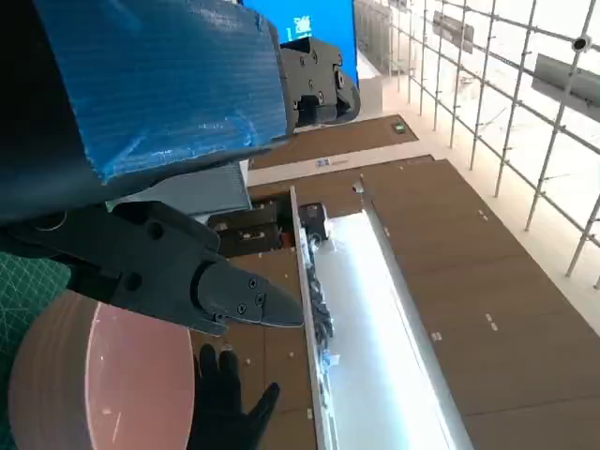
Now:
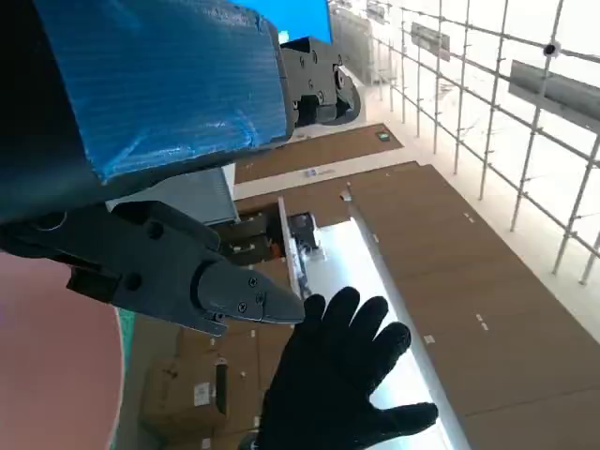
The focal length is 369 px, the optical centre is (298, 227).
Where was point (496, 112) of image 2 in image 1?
[517, 107]
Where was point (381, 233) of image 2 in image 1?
[392, 227]
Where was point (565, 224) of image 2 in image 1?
[583, 226]
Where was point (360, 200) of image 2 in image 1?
[372, 192]
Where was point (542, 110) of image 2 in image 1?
[566, 107]
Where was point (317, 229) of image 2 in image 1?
[328, 219]
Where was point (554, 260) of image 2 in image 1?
[569, 262]
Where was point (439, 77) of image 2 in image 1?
[459, 69]
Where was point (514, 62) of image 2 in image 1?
[539, 56]
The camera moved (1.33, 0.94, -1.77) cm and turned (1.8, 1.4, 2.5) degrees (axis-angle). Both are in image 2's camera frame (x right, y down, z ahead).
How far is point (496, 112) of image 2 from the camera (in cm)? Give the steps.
Same point in image 1: (517, 107)
Lens distortion: small
Corrected for the turn = (517, 107) rotated by (-1.8, -1.4, -2.5) degrees = (498, 112)
Disparity in x = 498 - 496 = 2 px, too small to triangulate
Estimated depth ≈ 319.3 cm
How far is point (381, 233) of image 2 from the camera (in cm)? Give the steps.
Same point in image 1: (392, 227)
Lens distortion: small
Corrected for the turn = (392, 227) rotated by (-1.8, -1.4, -2.5) degrees = (383, 235)
Disparity in x = 383 - 381 = 2 px, too small to triangulate
Estimated depth ≈ 284.5 cm
